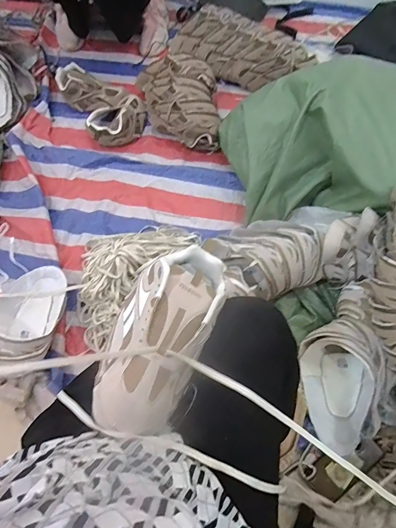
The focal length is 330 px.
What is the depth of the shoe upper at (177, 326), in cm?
44.5
